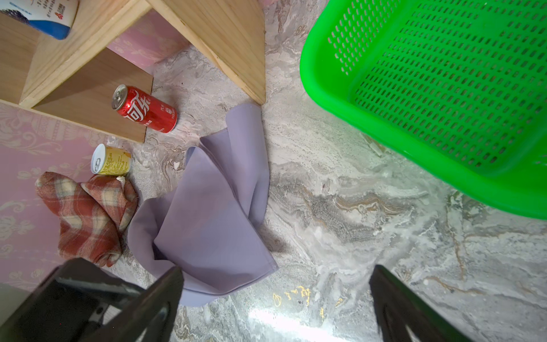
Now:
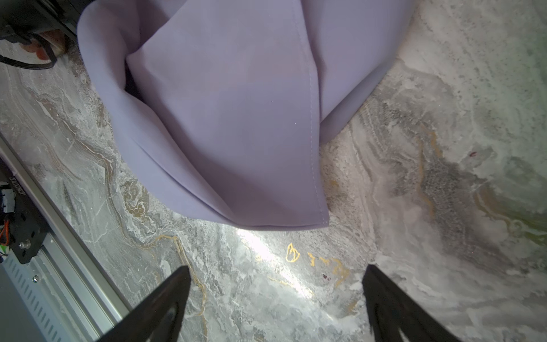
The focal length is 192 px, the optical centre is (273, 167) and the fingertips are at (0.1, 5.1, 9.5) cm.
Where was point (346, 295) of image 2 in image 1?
[316, 306]
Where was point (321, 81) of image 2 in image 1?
[237, 197]
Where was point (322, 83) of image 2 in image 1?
[238, 198]
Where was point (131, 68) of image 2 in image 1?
[157, 245]
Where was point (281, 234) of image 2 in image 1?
[265, 290]
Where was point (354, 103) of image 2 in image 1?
[263, 195]
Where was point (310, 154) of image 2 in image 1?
[251, 234]
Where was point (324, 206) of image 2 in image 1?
[271, 258]
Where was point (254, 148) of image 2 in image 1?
[223, 248]
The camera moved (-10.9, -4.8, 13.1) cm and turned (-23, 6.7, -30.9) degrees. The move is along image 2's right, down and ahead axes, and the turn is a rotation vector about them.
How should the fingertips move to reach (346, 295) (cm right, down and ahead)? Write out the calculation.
Match in image 1: (316, 306)
Lens distortion: small
Without the rotation = (316, 306) rotated by (23, -6.7, 30.9) degrees = (243, 210)
Parallax in x = 243 - 346 = -103 px
Pixels from centre = 243 - 273 = -30 px
Depth = (focal length * move right - pixels from centre * move ahead) / parallax = (192 * (-10.9) - (-30) * 13.1) / (-103) = (-2092.8 - (-393)) / (-103) = -1699.8 / (-103) = 16.5 cm
Right of the camera: about 6.3 cm
Down from the camera: about 10.2 cm
From the fingertips = (right, down, depth) - fingertips = (6.3, 10.2, 16.5) - (0.1, 5.1, 9.5) = (6.2, 5.1, 7.0) cm
Between the fingers? no
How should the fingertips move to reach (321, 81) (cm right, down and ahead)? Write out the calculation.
Match in image 1: (237, 197)
Lens distortion: small
Without the rotation = (237, 197) rotated by (23, -6.7, 30.9) degrees = (222, 91)
Parallax in x = 222 - 321 = -99 px
Pixels from centre = 222 - 273 = -51 px
Depth = (focal length * move right - pixels from centre * move ahead) / parallax = (192 * (-10.9) - (-51) * 13.1) / (-99) = (-2092.8 - (-668.1)) / (-99) = -1424.7 / (-99) = 14.4 cm
Right of the camera: about 3.6 cm
Down from the camera: about -6.0 cm
From the fingertips = (right, down, depth) - fingertips = (3.6, -6.0, 14.4) - (0.1, 5.1, 9.5) = (3.5, -11.1, 4.9) cm
Between the fingers? no
